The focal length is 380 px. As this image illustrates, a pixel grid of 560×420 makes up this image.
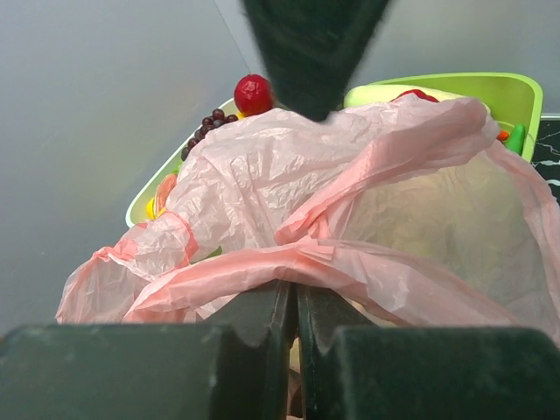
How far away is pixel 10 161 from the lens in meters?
0.540

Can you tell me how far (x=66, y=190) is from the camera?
0.599 m

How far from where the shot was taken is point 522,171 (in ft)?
0.537

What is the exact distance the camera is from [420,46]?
22.57 inches

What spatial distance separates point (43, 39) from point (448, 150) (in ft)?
2.006

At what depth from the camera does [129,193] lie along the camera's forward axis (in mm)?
678

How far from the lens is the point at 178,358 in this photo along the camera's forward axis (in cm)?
3.2

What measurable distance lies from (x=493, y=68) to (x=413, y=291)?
1.848 ft

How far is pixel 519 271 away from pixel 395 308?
0.098m

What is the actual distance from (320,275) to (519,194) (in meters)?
0.119

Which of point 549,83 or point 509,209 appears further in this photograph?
point 549,83

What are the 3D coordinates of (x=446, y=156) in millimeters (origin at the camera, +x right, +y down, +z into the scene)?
(61, -20, 135)

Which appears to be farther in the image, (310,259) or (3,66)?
(3,66)

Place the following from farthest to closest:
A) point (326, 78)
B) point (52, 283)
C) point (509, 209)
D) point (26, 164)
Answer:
1. point (52, 283)
2. point (26, 164)
3. point (509, 209)
4. point (326, 78)

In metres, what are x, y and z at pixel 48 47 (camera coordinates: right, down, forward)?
(-0.330, -0.232, 0.554)

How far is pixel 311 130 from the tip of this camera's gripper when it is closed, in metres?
0.080

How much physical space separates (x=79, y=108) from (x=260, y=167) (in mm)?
522

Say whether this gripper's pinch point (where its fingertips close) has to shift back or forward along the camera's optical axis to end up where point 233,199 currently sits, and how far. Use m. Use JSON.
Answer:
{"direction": "forward", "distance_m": 0.034}

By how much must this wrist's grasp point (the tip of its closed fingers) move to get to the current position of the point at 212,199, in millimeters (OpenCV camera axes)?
(-38, -24, 37)

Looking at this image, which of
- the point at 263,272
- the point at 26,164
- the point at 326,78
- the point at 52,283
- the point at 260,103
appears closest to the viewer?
the point at 326,78

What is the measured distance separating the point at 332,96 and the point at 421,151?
0.226 ft

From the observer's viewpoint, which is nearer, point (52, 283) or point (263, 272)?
point (263, 272)

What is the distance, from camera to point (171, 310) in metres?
0.105

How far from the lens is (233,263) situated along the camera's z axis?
0.102 meters

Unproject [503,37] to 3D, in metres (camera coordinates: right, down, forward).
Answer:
(0.306, -0.236, 0.498)

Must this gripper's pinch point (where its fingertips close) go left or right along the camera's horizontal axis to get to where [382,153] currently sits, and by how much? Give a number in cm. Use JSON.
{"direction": "right", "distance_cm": 2.9}

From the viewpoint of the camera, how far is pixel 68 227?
1.998 ft
